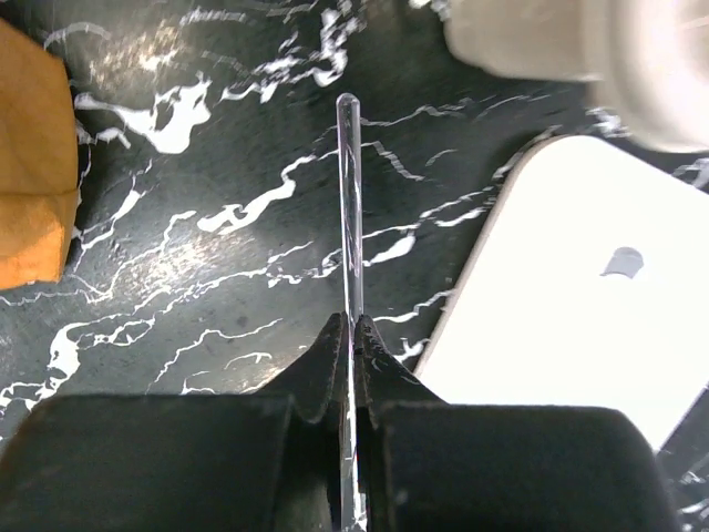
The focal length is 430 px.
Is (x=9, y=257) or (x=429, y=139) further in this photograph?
(x=429, y=139)

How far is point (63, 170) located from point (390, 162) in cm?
14.8

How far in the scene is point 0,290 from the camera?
0.212 metres

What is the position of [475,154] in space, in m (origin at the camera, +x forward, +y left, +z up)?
(0.234, -0.065, 0.063)

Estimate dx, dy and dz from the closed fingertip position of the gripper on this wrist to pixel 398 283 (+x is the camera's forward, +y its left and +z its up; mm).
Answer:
(105, -27, 12)

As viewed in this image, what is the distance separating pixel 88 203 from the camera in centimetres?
20.6

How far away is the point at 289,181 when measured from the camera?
0.723 ft

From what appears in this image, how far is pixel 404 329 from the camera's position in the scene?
0.267 metres

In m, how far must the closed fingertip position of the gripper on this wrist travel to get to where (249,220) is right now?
0.102

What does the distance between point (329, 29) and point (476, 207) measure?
12.1cm

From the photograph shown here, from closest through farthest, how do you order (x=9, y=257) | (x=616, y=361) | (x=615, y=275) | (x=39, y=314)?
(x=9, y=257) → (x=39, y=314) → (x=615, y=275) → (x=616, y=361)

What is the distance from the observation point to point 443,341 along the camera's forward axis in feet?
0.857

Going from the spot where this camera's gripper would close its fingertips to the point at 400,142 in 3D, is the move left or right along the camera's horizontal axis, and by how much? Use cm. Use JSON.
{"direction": "right", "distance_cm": 2.5}

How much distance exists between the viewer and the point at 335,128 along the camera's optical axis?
21.5cm

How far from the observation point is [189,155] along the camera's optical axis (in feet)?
0.678

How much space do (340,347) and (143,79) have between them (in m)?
0.159

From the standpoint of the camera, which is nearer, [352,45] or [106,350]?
[352,45]

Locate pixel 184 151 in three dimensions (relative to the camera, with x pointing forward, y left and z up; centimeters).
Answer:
(20.6, 8.2, 5.7)

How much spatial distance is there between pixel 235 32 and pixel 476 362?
0.752 feet

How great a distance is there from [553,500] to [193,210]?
21.5cm

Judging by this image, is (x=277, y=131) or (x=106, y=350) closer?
(x=277, y=131)

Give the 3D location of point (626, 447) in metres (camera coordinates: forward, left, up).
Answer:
(0.032, -0.020, -0.013)

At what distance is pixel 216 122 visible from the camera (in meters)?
0.204

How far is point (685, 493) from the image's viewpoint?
1.18 inches

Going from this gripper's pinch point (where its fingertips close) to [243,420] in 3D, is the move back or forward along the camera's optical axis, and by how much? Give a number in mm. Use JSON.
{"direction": "back", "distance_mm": 109}

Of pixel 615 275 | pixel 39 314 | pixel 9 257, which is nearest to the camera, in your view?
pixel 9 257

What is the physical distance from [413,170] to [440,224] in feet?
0.116
